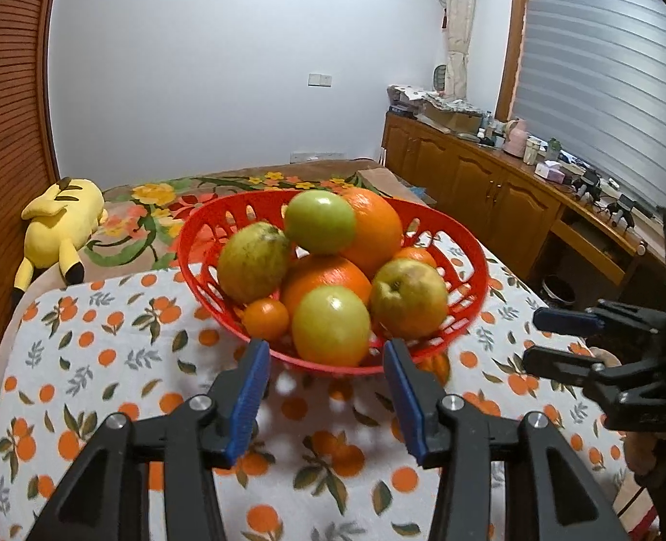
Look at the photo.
<question>Point to a tangerine. Answer "none" if you can't see it.</question>
<answer>(265, 319)</answer>
<question>Estimate the camera's range to the spot at pixel (432, 424). Report lengths in millimetres. Answer in a sentence.</question>
<answer>Along the camera's viewing axis, the spot at pixel (432, 424) is 70 millimetres out.</answer>
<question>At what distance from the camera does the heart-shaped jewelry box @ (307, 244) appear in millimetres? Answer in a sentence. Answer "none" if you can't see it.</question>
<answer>none</answer>
<question>I wonder if the blotched apple @ (409, 298) is further away from the camera than the spot at pixel (508, 167). Answer "none" if you can't see it.</question>
<answer>No</answer>
<question>Give a pixel on a yellow-green apple, and its distance along the optical axis in millimetres. Answer "none" if you can't see it.</question>
<answer>(331, 326), 163 millimetres</answer>
<question>How far off is the spot at pixel (201, 408) from the spot at pixel (88, 205) in millimetres? Answer in a sentence.</question>
<answer>Between the spot at pixel (88, 205) and the spot at pixel (201, 408), the distance is 1004 millimetres.</answer>
<question>Depth estimate for the cloth @ (103, 344), please. Report lengths in millimetres. Answer in a sentence. Answer "none" if you can't see it.</question>
<answer>The cloth @ (103, 344) is at a depth of 220 millimetres.</answer>
